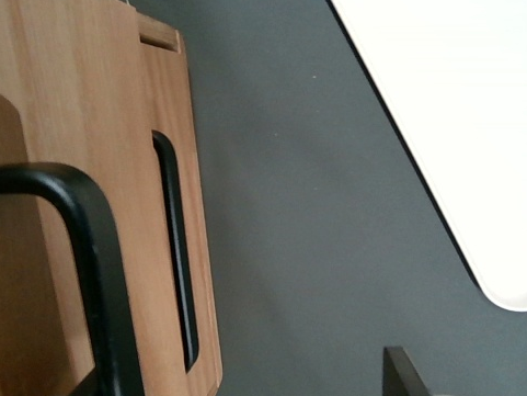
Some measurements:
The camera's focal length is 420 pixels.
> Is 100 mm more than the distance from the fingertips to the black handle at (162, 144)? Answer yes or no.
No
